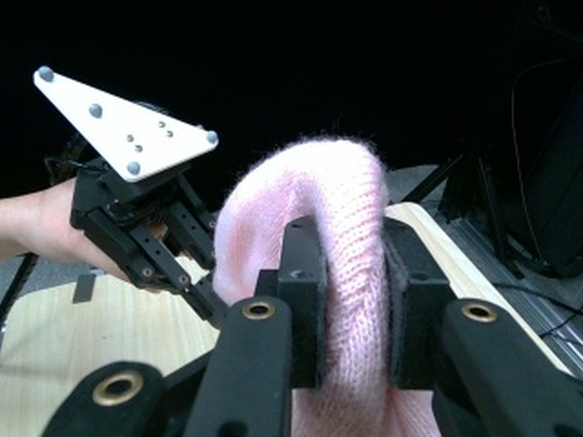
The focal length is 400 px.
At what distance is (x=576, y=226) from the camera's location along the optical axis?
1.25 metres

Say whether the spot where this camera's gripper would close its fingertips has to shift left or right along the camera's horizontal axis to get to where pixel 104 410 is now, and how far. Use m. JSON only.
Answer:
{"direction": "left", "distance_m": 0.037}

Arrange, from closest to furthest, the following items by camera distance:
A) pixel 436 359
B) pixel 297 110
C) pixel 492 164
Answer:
pixel 436 359, pixel 297 110, pixel 492 164

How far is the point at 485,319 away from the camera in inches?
2.61

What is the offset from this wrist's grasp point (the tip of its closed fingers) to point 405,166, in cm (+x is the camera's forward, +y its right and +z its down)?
(140.4, 42.8, -20.7)

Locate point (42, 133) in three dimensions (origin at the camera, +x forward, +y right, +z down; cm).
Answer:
(101.3, -62.5, -21.4)

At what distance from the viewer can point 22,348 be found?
1.507 ft

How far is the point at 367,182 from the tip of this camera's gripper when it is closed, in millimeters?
24

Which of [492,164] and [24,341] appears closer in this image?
[24,341]

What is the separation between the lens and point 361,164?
9.6cm

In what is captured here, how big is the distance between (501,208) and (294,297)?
164.8 centimetres

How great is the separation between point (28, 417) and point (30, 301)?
157 millimetres

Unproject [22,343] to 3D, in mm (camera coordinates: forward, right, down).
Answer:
(464, -309, 144)

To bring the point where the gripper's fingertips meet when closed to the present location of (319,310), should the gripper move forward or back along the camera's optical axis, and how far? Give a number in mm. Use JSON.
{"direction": "back", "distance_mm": 35}

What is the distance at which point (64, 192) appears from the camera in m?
0.28

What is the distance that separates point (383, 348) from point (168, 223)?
0.22 metres

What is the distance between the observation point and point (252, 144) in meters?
1.23

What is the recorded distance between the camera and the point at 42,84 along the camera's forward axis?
196 mm

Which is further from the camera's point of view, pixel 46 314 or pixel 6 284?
pixel 6 284

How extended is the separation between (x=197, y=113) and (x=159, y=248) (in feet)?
3.05

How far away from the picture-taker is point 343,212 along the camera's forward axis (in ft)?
0.30

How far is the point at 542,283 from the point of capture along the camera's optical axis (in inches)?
55.81

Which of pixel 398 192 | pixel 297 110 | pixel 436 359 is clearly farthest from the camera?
pixel 398 192

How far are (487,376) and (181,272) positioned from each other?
0.730 feet

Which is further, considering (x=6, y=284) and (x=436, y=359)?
(x=6, y=284)

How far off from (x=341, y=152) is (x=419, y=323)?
0.05 m

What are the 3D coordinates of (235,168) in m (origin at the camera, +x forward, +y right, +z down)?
(1.262, -0.174, -0.159)
